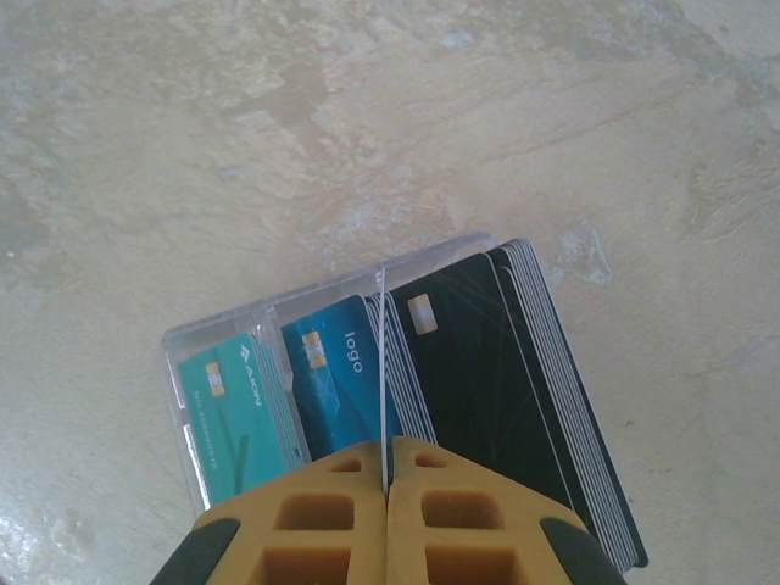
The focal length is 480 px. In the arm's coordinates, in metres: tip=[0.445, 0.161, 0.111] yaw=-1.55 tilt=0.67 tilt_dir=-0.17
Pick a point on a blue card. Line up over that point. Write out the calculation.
Blue card: pixel (332, 344)
Where the gripper would land: (371, 439)
Error right in the image ≈ -0.011 m
Error up in the image ≈ 0.026 m
Image right, in the arm's axes = (cos(yaw), sin(yaw)) = (cos(-1.55), sin(-1.55)) = (0.021, -1.000)
Image up, in the arm's axes = (-sin(yaw), cos(yaw)) = (1.000, 0.021)
Move = error right × image right + error up × image up = -0.011 × (0.021, -1.000) + 0.026 × (1.000, 0.021) = (0.026, 0.012) m
New position = tip + move = (0.445, 0.161) + (0.026, 0.012) = (0.471, 0.173) m
Distance to move = √(0.026² + 0.012²) = 0.029 m
Lined up before moving (within 0.02 m)? 0.029 ≥ 0.02, so no
